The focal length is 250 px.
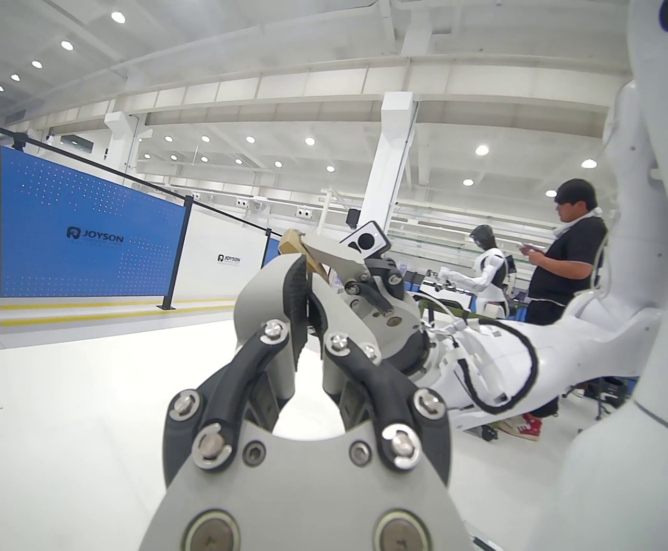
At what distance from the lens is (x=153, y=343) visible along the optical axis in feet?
1.692

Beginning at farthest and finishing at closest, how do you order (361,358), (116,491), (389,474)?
(116,491) > (361,358) > (389,474)

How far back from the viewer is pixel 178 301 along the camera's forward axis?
2546 mm

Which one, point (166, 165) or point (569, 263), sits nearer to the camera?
point (569, 263)

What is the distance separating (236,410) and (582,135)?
5913 mm

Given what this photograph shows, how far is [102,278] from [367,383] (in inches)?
95.39

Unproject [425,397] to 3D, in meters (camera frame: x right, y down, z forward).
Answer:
(0.038, 0.041, 0.085)

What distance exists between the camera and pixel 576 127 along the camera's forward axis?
11.539ft

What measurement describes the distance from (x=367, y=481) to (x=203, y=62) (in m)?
7.231

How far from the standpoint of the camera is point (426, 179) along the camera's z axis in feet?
20.358

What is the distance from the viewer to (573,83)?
2.910 m

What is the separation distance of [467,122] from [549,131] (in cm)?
125.7

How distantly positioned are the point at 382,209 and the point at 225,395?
418.3 centimetres

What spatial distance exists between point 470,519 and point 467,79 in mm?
4915

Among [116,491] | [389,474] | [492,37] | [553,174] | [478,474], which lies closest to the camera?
[389,474]

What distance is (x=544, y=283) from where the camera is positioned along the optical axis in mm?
1463

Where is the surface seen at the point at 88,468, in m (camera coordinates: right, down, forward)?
(-0.230, 0.193, 0.228)

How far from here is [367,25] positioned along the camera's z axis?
12.218 ft

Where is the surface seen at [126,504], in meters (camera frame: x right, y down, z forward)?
(-0.177, 0.211, 0.210)

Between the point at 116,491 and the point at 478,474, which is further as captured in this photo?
the point at 478,474

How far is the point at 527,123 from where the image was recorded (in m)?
3.804

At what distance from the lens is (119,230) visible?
1.865 meters

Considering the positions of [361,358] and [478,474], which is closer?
[361,358]
